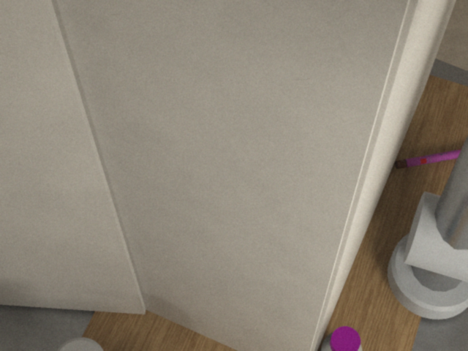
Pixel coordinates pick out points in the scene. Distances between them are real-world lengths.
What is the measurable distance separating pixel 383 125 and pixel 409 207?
1.802 feet

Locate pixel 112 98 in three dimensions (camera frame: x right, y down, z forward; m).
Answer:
(-0.082, -0.052, 0.505)

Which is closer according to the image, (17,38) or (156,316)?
(17,38)

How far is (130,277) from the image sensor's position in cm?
79.0

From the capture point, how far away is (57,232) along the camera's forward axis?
704mm

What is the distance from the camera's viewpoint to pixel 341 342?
2.506ft

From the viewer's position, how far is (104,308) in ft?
2.893

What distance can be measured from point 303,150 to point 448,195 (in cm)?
33.5

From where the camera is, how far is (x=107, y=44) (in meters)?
0.452

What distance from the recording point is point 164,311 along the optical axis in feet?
2.850

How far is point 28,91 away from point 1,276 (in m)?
0.366

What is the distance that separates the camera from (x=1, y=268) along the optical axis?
79.5 centimetres

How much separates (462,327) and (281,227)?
1.402 feet

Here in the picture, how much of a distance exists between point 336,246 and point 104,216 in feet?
0.744

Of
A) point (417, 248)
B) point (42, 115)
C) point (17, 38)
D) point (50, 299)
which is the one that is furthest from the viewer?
point (50, 299)

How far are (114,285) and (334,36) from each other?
0.521m

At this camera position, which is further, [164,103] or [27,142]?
[27,142]

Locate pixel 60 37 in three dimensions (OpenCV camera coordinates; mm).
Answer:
(-107, -85, 463)

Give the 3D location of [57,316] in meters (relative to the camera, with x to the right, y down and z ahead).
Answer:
(-0.209, 0.167, 0.893)

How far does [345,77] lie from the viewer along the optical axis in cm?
38.1

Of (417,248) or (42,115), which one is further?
(417,248)

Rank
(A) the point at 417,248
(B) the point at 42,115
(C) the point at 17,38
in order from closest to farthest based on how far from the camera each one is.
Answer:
1. (C) the point at 17,38
2. (B) the point at 42,115
3. (A) the point at 417,248

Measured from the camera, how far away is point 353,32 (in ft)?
1.154
